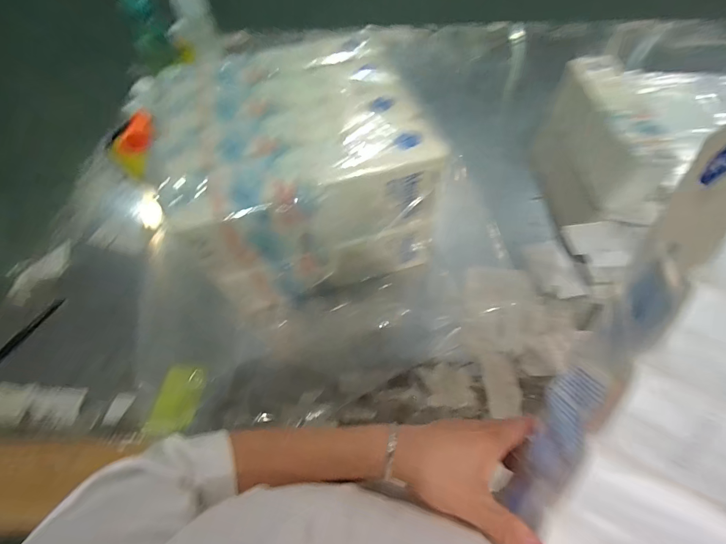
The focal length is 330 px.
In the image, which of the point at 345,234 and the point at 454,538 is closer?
the point at 454,538

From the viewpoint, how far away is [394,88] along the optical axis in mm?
530

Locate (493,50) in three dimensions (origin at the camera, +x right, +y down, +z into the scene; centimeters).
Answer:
(42.0, -71.4, 106.6)

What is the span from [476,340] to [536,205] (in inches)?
14.73

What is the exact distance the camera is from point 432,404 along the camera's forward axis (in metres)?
0.530

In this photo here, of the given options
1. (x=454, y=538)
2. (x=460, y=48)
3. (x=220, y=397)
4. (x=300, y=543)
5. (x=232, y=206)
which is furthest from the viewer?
(x=460, y=48)

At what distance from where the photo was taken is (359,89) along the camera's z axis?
20.94 inches

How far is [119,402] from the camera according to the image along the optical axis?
54.1cm

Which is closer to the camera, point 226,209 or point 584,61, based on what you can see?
point 226,209

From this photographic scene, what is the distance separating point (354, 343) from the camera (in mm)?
593

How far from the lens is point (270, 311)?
61.3 cm

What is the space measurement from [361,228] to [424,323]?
0.724 feet

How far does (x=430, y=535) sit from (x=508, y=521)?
0.190 feet

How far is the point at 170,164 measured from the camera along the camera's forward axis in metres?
0.459

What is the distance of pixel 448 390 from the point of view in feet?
1.777

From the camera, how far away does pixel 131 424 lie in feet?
1.737

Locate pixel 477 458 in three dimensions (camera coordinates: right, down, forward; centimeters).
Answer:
(9.0, 14.8, 26.2)

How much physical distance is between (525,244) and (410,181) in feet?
1.224

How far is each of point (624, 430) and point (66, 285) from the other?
33.87 inches

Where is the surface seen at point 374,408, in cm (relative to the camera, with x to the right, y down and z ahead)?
(1.8, 22.1, 53.3)

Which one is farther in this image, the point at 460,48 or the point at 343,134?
the point at 460,48

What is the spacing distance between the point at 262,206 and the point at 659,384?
1.364 ft

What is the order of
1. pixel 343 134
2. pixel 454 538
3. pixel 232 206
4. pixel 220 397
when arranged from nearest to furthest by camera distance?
pixel 454 538
pixel 232 206
pixel 343 134
pixel 220 397
